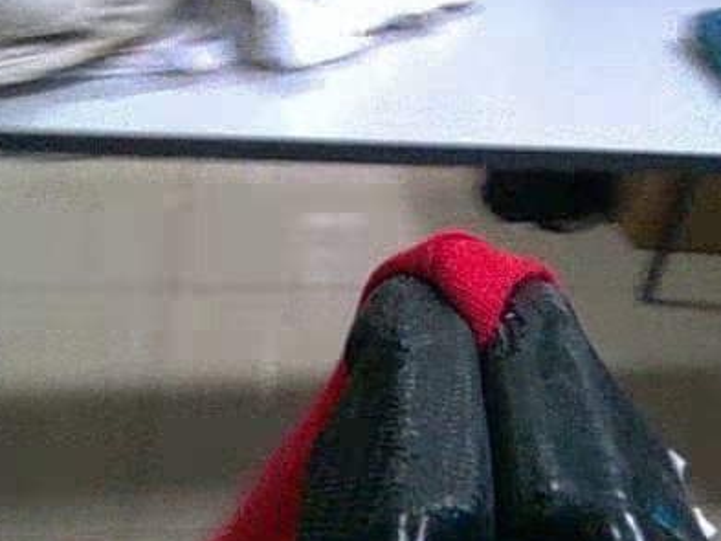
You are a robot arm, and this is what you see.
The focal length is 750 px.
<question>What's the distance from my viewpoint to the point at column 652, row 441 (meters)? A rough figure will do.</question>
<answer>0.07 meters</answer>
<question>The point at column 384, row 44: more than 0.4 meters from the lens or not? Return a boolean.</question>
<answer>true</answer>
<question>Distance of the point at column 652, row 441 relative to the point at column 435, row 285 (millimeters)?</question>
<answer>28 millimeters</answer>
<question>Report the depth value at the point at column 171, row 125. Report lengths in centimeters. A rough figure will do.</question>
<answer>43 centimeters</answer>
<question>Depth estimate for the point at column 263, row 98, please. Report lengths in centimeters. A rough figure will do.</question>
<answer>47 centimeters</answer>
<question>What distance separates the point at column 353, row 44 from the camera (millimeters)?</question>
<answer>532 millimeters</answer>
